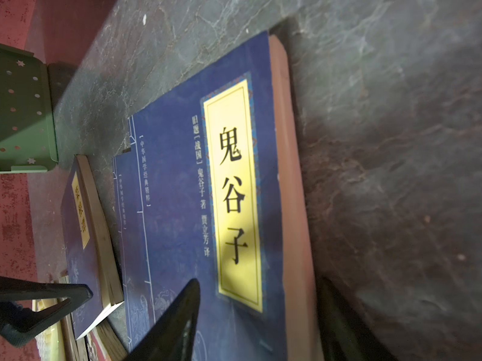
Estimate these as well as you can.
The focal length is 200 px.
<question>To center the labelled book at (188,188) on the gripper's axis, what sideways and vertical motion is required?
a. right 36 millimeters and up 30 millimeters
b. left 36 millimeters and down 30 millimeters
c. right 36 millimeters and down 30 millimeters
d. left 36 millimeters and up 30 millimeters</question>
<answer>d</answer>
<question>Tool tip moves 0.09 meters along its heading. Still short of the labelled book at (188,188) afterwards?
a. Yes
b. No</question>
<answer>b</answer>
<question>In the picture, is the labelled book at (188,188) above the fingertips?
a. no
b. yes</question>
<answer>b</answer>
